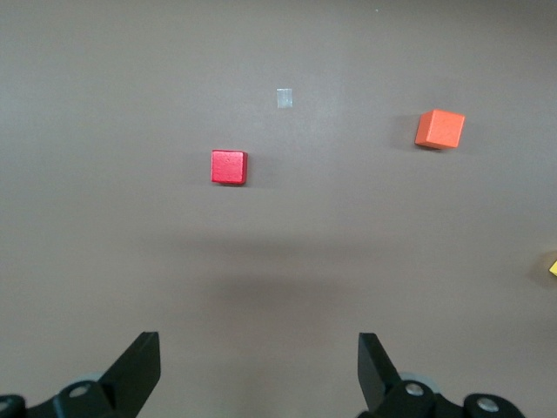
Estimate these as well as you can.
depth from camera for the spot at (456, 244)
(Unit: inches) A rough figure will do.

23 in from the camera.

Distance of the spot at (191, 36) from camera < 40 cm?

No.

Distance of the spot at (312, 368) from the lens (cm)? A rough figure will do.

Maybe 61 cm.

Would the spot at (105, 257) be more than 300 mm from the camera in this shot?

Yes.

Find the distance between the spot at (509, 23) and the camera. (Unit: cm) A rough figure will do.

Maybe 52 cm.

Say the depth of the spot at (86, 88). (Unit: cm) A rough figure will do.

Looks like 54 cm.

